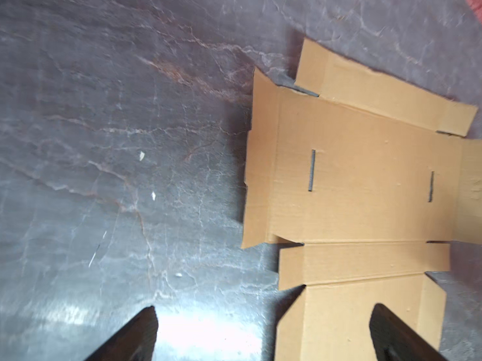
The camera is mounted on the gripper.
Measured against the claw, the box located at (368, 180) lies right.
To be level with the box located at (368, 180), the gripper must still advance 17.2 cm.
